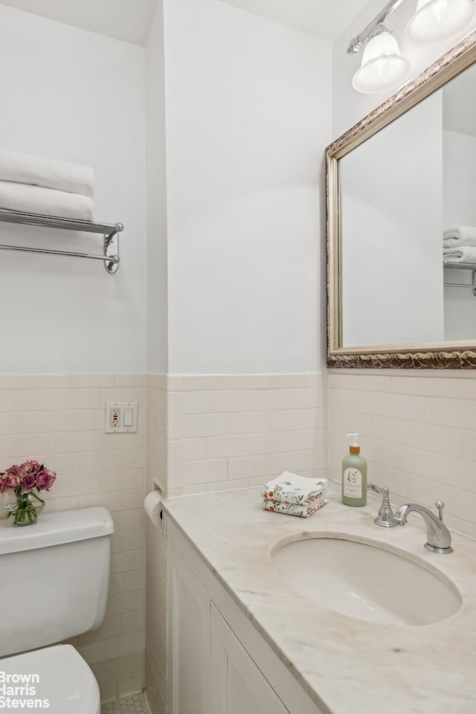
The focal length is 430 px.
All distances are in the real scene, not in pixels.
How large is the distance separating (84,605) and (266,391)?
0.88 metres

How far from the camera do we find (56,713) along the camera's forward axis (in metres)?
0.98

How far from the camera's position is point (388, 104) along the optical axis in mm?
1268

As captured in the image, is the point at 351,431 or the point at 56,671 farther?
the point at 351,431

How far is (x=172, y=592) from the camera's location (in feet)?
4.20

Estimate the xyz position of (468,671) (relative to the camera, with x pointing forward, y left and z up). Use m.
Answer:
(0.60, -0.32, -0.43)

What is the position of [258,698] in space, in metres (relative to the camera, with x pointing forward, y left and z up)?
(0.73, -0.03, -0.58)

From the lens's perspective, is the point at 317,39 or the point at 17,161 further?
the point at 317,39

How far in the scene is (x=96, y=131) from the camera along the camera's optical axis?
158 cm

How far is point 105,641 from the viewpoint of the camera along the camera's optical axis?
1561 millimetres

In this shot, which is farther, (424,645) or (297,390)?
(297,390)

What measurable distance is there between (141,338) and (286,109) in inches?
38.2

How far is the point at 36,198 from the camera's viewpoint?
1344mm

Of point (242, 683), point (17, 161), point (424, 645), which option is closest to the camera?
point (424, 645)

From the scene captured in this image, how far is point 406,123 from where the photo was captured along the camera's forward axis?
123 cm

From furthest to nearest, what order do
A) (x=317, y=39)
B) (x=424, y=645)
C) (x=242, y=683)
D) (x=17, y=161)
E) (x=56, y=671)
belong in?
(x=317, y=39) → (x=17, y=161) → (x=56, y=671) → (x=242, y=683) → (x=424, y=645)

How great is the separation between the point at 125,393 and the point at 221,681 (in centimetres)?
97

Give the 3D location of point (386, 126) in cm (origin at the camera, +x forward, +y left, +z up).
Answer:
(130, -45, 70)

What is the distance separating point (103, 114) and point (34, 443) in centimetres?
121

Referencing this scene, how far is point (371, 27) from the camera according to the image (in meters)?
1.22

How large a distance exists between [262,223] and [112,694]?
1772mm

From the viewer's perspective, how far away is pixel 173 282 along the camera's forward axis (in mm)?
1361

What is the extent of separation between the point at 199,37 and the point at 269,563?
1569mm
